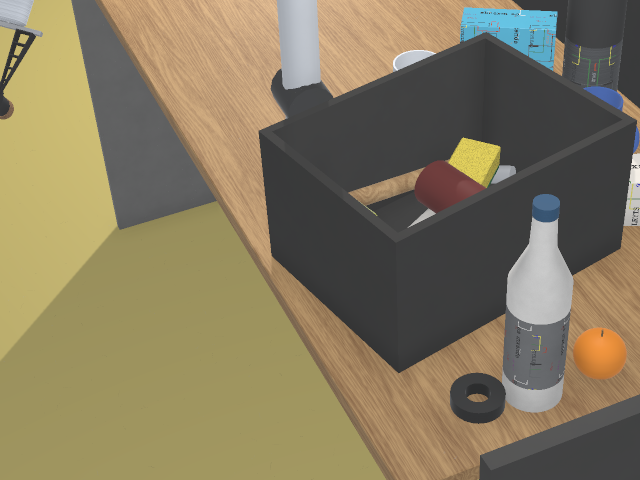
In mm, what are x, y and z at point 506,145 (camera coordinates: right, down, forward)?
(282, -143, 1870)

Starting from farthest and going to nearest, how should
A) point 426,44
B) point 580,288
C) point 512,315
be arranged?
point 426,44 > point 580,288 > point 512,315

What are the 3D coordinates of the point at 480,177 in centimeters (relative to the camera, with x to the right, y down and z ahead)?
(22.6, -8.8, 173.9)

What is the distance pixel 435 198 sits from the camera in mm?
1669

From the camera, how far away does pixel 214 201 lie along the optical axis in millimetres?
3176

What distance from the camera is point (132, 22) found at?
2.344 metres

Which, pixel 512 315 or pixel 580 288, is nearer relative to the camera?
pixel 512 315

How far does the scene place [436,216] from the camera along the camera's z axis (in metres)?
1.491

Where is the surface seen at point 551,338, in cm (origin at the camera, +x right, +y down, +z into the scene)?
(27.2, 11.6, 145.4)

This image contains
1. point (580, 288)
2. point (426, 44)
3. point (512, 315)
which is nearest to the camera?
point (512, 315)

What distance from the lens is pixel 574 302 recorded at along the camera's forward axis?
168.1 cm

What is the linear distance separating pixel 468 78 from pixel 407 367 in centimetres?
47.5

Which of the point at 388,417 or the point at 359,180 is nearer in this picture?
the point at 388,417

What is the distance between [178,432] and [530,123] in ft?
3.728

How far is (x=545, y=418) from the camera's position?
1524mm

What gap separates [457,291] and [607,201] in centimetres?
26.4

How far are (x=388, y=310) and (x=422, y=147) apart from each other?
1.249 ft

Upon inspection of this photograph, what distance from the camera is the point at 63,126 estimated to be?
11.428 ft

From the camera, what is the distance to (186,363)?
8.955ft

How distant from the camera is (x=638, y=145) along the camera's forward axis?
195.1cm

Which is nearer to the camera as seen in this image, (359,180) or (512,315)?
(512,315)

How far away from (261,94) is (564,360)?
0.839 metres

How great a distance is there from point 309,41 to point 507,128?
0.325 metres
